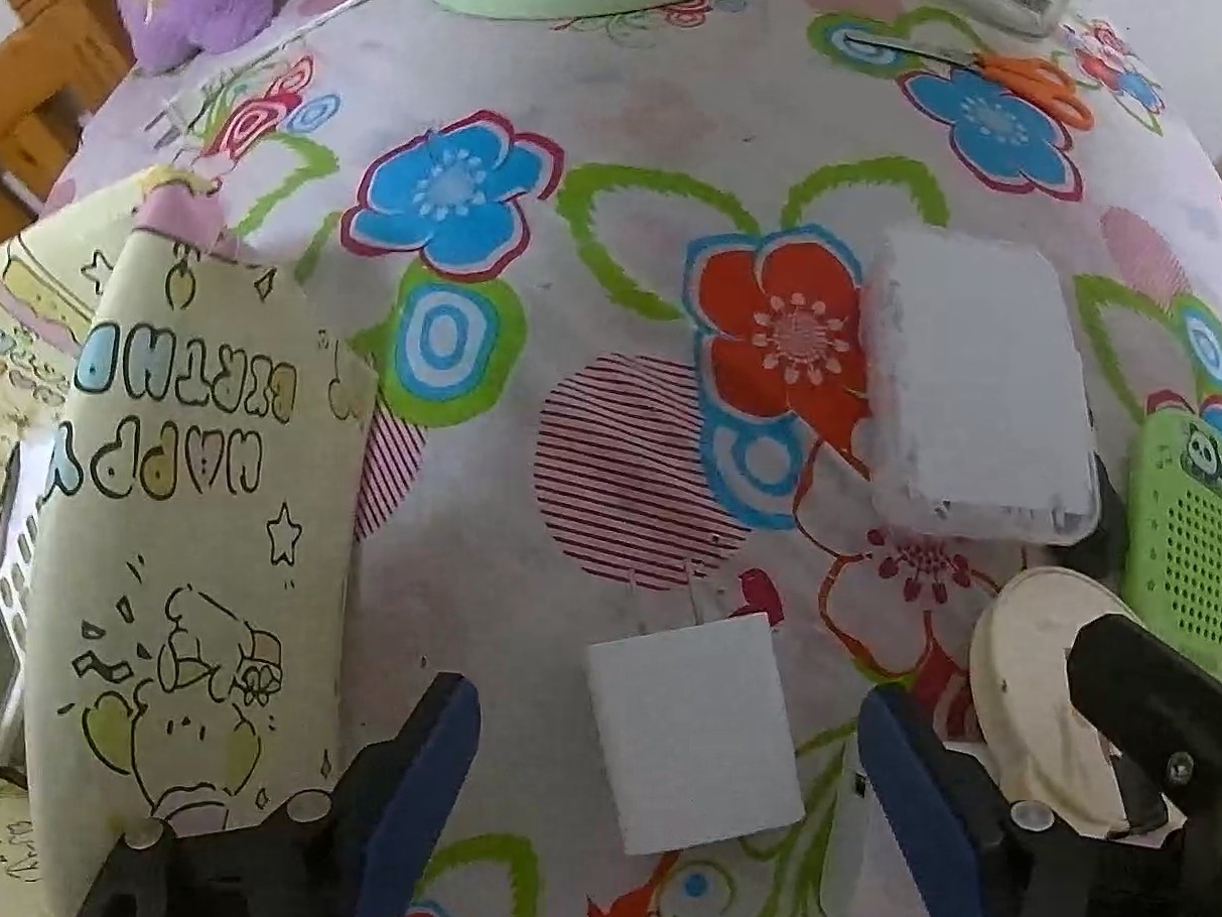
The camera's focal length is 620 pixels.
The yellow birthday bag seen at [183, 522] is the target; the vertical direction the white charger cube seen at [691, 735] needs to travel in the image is up.
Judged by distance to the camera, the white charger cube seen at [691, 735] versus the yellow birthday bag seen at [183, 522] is farther.
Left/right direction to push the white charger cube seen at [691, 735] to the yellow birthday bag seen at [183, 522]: left.
